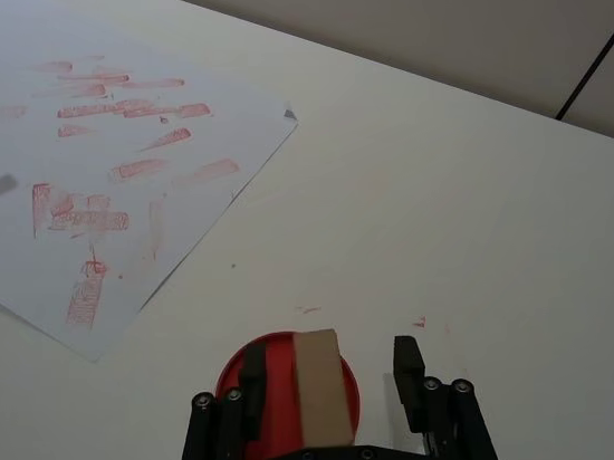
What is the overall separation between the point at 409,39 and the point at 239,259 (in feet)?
0.789

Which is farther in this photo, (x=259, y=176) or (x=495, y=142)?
(x=495, y=142)

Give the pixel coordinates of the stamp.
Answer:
(320,384)

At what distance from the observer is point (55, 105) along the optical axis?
30.3 centimetres

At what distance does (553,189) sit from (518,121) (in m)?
0.070

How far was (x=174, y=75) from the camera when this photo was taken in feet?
1.103

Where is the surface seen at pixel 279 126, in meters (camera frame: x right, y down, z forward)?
(-0.019, -0.073, 0.316)

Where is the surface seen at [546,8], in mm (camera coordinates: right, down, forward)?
(167, -154, 305)

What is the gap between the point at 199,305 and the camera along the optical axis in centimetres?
22.8

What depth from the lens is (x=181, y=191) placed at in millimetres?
272

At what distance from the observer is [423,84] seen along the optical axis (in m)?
0.360

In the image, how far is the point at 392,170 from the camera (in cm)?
30.3

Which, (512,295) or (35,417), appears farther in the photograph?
(512,295)

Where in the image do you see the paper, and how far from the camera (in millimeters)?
(224, 122), 313 millimeters

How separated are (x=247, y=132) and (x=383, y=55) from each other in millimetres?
154

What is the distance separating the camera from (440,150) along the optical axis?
0.318 meters

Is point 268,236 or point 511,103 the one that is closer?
point 268,236

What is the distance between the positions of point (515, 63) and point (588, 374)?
23.9cm

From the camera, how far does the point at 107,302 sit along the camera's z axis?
224mm
